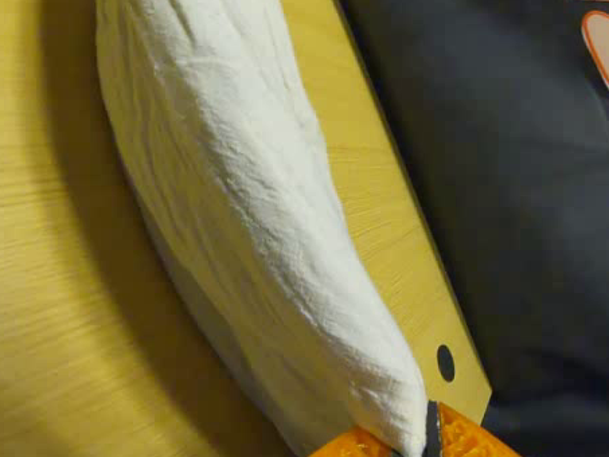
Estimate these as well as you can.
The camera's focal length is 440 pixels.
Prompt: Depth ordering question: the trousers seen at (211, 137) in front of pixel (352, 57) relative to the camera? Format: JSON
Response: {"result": true}

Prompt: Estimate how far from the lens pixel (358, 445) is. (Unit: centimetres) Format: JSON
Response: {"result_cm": 11.0}

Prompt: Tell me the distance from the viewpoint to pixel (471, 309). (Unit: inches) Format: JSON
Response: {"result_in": 25.3}

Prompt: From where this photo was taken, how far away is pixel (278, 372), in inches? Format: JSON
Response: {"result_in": 6.0}

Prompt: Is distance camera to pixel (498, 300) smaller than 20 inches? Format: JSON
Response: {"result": false}

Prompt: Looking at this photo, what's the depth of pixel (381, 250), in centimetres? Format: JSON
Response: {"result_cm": 50.3}

